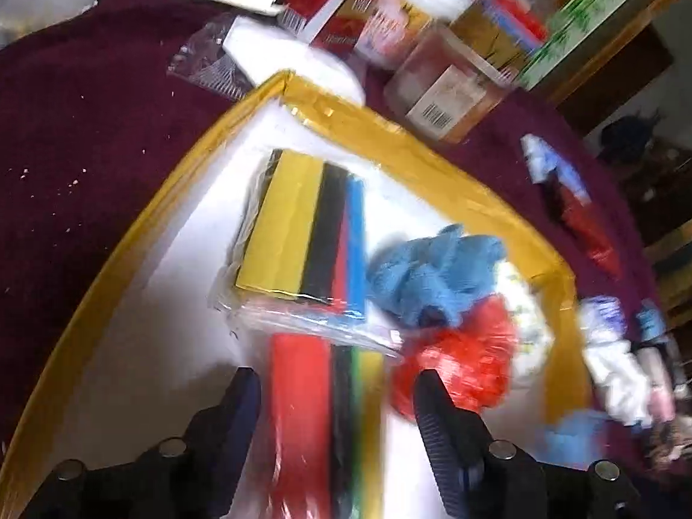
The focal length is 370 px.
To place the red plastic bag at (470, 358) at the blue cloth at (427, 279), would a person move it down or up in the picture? up
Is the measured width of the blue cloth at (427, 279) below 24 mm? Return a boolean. False
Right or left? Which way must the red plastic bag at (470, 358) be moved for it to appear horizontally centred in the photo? left
